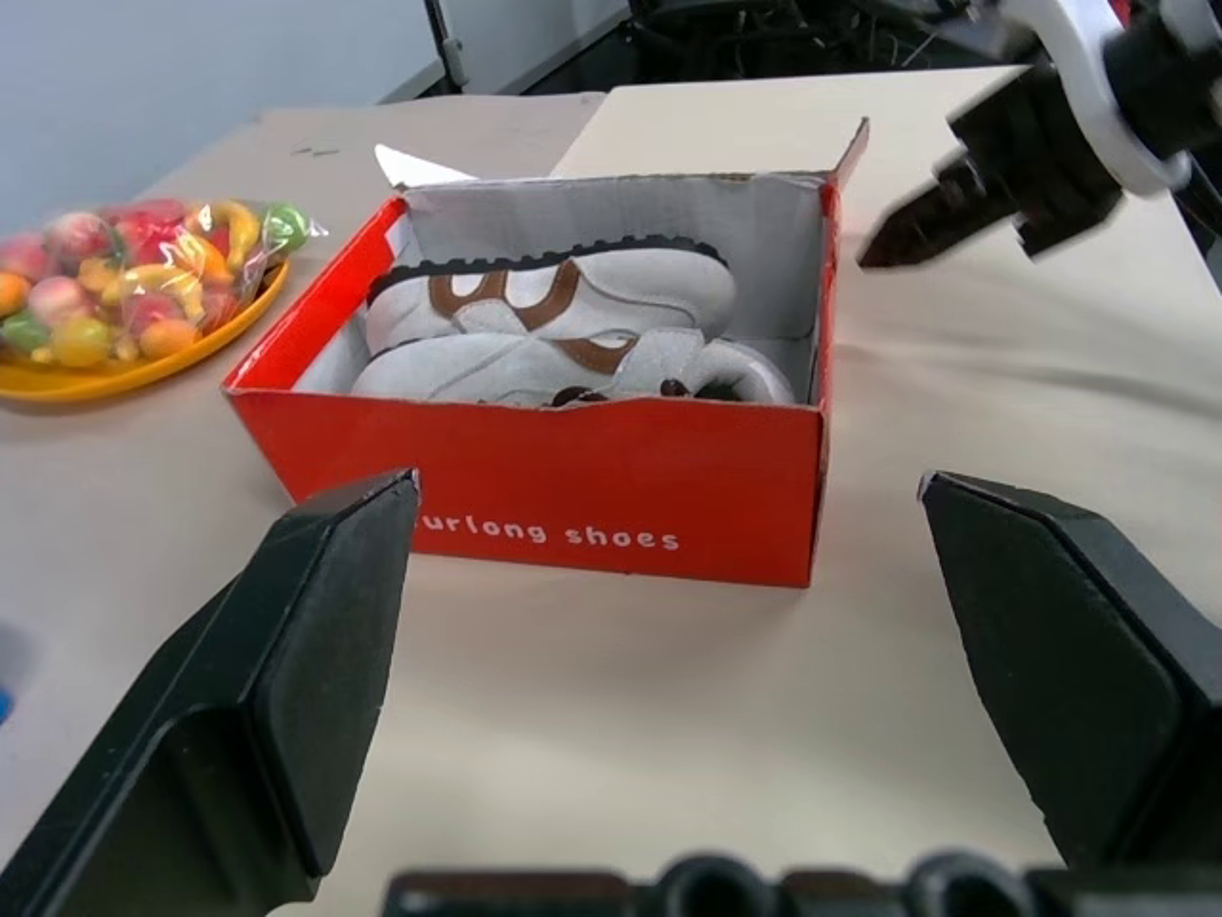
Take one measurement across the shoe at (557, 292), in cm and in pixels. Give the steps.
Physical size ~ 15.2 cm
Edges: (370, 301), (734, 285)
Apparent size = sqrt((734 - 370)**2 + (301 - 285)**2) = 364 px
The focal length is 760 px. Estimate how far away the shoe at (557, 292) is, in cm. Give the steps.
Depth = focal length * physical size / apparent size = 760 * 15.2 / 364 = 31.7 cm
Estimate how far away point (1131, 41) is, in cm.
23.4
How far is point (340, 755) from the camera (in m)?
0.073
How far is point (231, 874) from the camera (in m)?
0.062
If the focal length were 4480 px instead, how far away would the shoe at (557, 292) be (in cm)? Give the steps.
Depth = focal length * physical size / apparent size = 4480 * 15.2 / 364 = 187.1 cm
